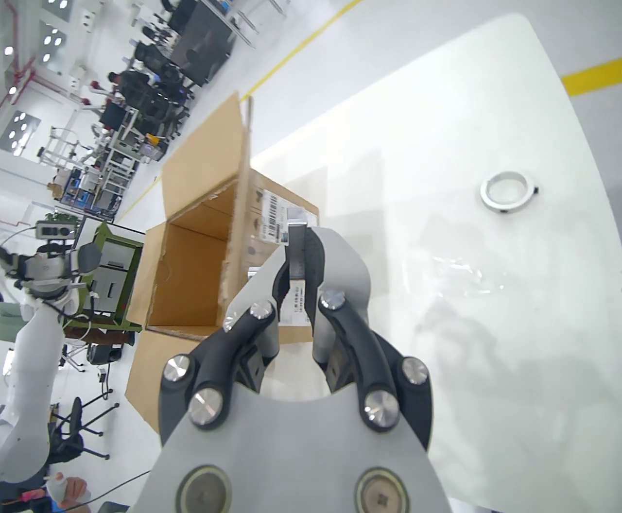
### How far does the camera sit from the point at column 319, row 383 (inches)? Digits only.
13.5

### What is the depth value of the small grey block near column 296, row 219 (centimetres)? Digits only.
11.9

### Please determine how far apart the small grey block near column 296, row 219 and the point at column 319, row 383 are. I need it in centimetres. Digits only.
31.7

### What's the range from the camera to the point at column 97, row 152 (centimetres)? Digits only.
426.5

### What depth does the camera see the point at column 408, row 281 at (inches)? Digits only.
11.7

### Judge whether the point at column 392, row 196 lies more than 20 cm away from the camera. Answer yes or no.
Yes.

